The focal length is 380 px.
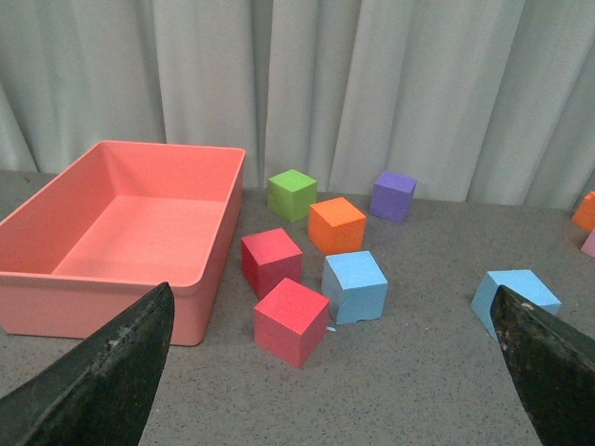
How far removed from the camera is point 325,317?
413mm

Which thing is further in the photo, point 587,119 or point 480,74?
point 587,119

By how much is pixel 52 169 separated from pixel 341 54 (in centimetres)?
60.0

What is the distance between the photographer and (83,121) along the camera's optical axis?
0.699m

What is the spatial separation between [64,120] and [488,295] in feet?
2.487

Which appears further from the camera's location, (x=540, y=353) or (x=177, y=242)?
(x=177, y=242)

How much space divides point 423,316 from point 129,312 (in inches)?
17.73

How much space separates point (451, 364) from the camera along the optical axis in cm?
41.8

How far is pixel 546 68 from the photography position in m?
0.596

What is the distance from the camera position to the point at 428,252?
591mm

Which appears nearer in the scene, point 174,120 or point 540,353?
point 540,353

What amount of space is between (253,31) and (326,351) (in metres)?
0.489

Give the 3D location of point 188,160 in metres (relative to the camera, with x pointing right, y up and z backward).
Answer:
(-0.182, 0.104, -0.632)

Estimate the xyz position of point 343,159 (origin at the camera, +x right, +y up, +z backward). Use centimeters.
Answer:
(8.2, 11.4, -68.3)

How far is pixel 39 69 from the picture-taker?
651 mm

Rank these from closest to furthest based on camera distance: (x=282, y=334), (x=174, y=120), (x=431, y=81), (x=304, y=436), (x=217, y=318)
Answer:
(x=304, y=436), (x=282, y=334), (x=217, y=318), (x=431, y=81), (x=174, y=120)

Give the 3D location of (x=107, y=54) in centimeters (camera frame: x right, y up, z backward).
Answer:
(-30.3, 26.8, -60.1)

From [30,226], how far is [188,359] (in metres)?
0.254

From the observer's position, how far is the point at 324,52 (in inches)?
23.93

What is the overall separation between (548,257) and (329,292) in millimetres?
386

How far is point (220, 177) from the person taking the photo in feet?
2.122

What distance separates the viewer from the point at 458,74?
59.9 cm

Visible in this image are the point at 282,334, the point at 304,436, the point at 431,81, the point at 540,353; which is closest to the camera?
the point at 540,353
